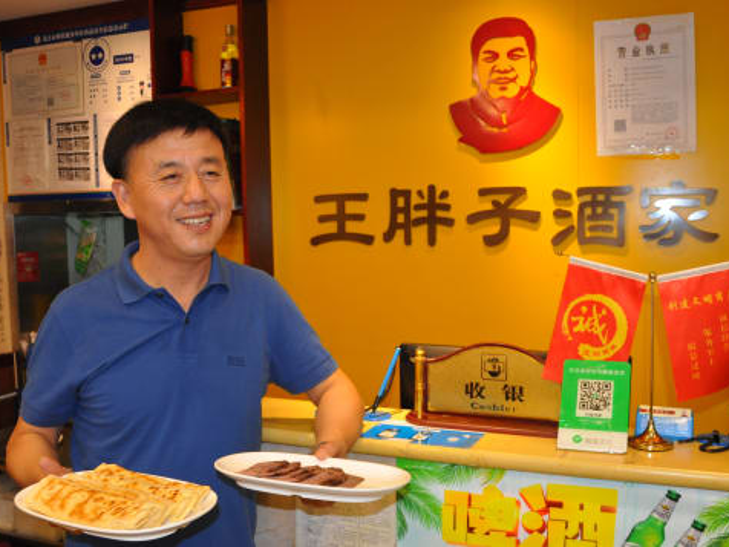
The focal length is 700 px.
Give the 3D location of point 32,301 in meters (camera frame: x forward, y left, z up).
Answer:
(4.37, 2.06, -0.17)

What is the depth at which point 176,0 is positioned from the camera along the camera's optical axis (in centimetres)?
382

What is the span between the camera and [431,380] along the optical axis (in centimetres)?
199

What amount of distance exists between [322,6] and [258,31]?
36 centimetres

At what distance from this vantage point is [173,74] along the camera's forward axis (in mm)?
3779

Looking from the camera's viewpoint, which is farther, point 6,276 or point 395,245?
point 6,276

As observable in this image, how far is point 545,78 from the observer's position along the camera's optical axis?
3.21 metres

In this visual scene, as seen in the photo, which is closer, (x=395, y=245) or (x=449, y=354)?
(x=449, y=354)

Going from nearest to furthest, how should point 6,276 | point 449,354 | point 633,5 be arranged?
point 449,354
point 633,5
point 6,276

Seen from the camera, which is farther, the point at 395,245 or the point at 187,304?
the point at 395,245

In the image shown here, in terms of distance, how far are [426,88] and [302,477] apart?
2.50 metres

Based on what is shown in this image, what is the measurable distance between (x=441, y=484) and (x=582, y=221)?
1.84 meters

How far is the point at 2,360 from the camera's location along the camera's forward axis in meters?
4.37

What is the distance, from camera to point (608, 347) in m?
1.70

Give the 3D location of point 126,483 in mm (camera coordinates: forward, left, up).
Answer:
(1294, 440, -388)

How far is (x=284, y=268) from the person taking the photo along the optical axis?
12.5 feet

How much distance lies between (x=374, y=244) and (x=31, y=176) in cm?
226

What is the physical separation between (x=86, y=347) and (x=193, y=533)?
0.46 m

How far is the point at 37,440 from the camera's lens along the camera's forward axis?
1.47 meters

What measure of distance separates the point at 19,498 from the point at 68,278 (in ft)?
10.9

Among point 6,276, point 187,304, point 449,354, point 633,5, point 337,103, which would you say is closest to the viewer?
point 187,304

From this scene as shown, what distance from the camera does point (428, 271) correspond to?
3493 millimetres

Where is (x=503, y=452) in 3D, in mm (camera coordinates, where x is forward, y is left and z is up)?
(1662, -332, -429)
